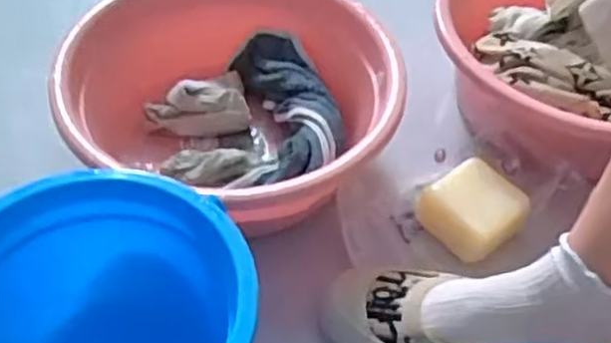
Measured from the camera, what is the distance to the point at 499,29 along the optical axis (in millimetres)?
767

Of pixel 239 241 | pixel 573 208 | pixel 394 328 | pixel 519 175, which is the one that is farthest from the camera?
pixel 519 175

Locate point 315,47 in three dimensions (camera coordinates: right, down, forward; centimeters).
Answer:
(1.0, -12.6, 75.2)

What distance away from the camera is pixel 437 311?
55.6 centimetres

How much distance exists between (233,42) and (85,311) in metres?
0.339

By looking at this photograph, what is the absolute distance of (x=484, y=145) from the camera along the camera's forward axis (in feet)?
2.359

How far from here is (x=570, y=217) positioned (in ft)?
2.134

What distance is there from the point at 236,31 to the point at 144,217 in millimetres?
304

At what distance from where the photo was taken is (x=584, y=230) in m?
0.502

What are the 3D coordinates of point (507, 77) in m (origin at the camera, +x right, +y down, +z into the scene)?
(0.188, -0.087, 0.693)

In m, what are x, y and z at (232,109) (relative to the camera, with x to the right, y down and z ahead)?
(-0.072, -0.062, 0.733)

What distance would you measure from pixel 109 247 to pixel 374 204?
252 millimetres

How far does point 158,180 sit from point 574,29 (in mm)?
485

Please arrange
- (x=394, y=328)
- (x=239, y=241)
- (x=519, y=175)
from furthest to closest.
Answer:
1. (x=519, y=175)
2. (x=394, y=328)
3. (x=239, y=241)

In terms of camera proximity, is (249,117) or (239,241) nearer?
(239,241)

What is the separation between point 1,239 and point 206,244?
145mm

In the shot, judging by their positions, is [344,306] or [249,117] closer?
[344,306]

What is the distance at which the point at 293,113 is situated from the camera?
0.720 metres

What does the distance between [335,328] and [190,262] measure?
0.125 meters

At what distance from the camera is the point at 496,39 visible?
74.8 centimetres

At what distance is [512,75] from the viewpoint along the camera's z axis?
2.278ft

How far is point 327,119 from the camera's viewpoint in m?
0.690
